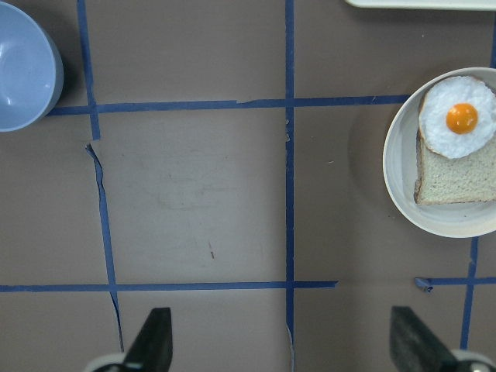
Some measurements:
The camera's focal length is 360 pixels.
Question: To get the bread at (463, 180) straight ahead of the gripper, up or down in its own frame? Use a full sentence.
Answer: To aim directly at the bread at (463, 180), the end effector must shift, in its own frame, up.

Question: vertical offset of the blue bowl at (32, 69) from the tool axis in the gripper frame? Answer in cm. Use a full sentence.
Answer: The gripper's vertical error to the blue bowl at (32, 69), expressed in its own frame, is 17.1 cm up.

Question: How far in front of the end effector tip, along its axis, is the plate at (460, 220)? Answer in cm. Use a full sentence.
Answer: Along where the gripper points, the separation between its tips and the plate at (460, 220) is 29.4 cm.

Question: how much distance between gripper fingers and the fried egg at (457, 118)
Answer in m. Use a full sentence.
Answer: Measured from the fingertips, the fried egg at (457, 118) is 0.356 m away.

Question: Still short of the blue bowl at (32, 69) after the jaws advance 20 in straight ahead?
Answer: no

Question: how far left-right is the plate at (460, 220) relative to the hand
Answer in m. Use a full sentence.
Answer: The TCP must translate sideways to align with the plate at (460, 220), by 0.255 m right.

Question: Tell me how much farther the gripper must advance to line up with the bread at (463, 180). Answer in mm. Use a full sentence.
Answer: Projected onto the approach axis, the distance from the fingertips to the bread at (463, 180) comes to 278 mm.

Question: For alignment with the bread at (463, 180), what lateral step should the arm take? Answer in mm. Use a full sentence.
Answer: The TCP must translate sideways to align with the bread at (463, 180), by 247 mm right.

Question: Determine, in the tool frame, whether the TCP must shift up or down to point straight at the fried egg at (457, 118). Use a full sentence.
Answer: In gripper coordinates, pointing straight at the fried egg at (457, 118) requires the gripper to move up.

